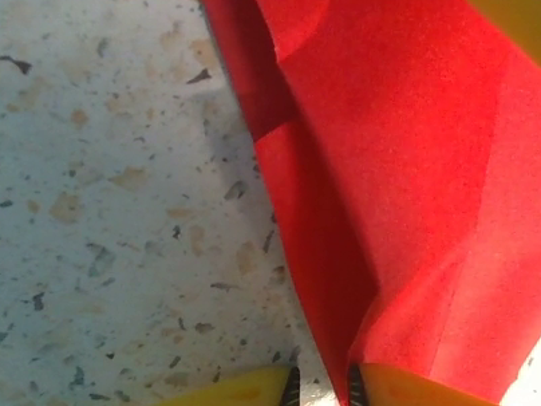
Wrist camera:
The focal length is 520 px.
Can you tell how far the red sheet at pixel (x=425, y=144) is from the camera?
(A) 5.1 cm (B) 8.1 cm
B

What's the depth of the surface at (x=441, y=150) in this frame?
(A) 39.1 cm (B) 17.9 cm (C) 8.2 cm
C

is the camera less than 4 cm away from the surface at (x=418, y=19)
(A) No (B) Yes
A

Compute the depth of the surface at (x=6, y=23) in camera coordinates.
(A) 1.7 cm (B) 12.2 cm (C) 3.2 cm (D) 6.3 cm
D

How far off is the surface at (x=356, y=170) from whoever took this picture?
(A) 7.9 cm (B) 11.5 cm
A

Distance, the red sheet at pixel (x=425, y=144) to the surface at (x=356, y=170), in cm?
1.2 cm

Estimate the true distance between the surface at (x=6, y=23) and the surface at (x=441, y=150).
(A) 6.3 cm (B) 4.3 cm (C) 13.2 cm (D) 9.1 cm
A

